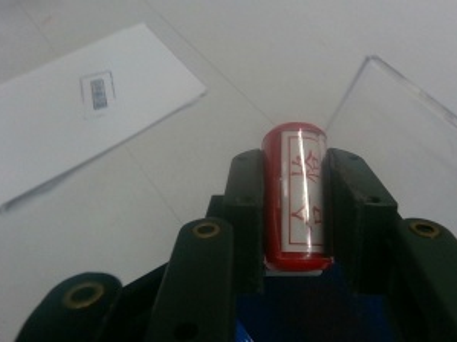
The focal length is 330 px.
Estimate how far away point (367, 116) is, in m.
0.24
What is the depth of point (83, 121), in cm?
23.6
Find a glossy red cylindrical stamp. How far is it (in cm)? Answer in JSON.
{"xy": [294, 145], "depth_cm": 9.8}
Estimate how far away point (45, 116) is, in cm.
23.8
